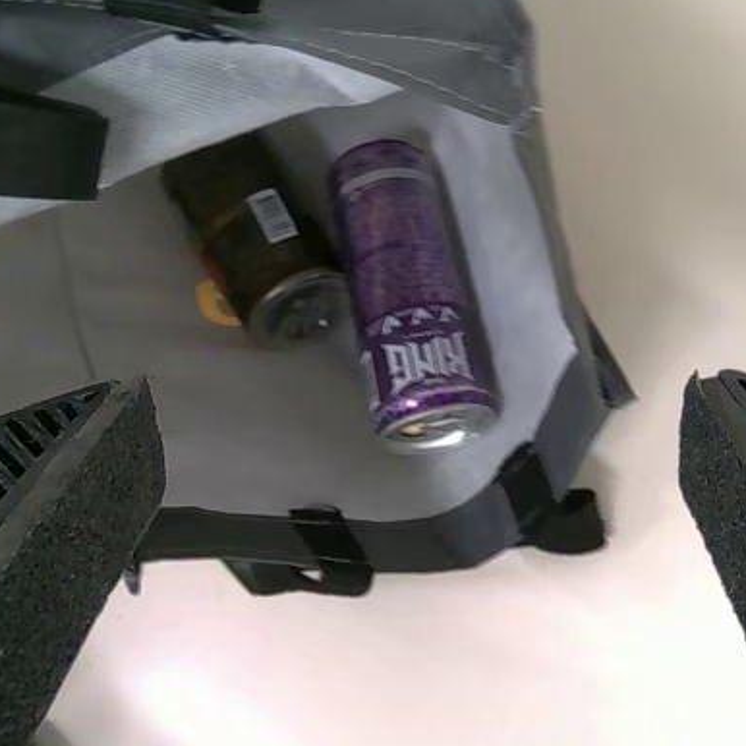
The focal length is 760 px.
The length of the purple can is about 7 in.
The real-world width of the purple can is close to 2 in.
